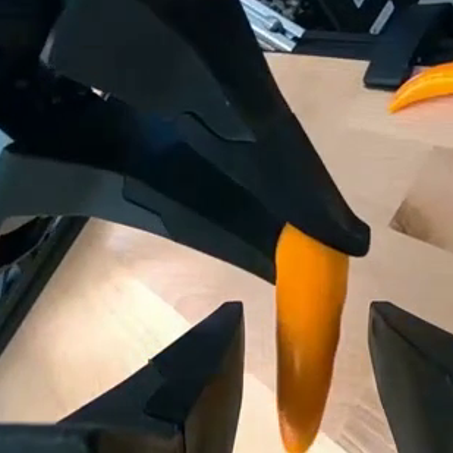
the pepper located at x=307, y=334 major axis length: 0.044 m
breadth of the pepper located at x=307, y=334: 0.013 m
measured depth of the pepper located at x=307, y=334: 0.100 m
